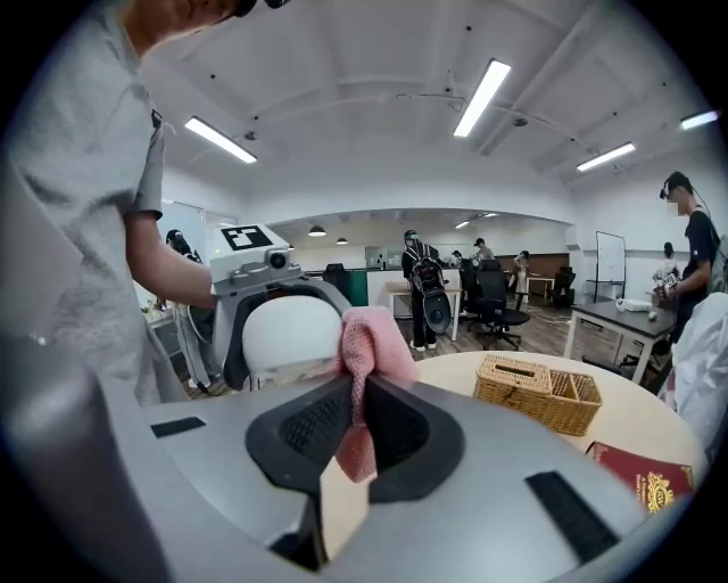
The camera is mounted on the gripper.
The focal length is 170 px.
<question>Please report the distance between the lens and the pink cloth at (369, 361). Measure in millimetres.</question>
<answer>104 millimetres</answer>
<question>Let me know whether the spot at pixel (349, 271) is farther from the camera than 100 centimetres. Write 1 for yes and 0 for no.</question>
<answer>1</answer>
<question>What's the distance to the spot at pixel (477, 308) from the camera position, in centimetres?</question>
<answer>231.1 centimetres</answer>
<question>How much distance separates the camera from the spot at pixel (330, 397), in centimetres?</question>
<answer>7.7 centimetres</answer>
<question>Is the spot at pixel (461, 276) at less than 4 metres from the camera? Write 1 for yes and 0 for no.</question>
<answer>1</answer>
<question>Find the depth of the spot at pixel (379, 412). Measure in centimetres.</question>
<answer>8.8 centimetres</answer>
